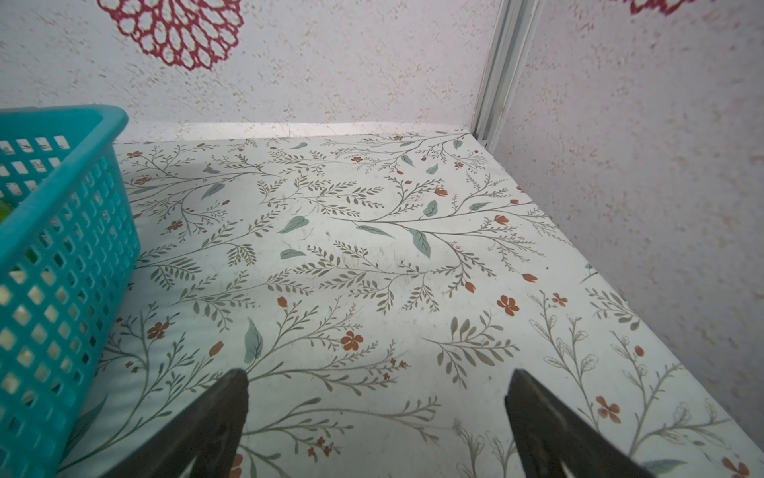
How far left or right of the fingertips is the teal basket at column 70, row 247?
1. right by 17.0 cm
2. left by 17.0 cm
2
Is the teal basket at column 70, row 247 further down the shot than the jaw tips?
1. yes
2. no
2
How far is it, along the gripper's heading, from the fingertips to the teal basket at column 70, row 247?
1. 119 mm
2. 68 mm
2
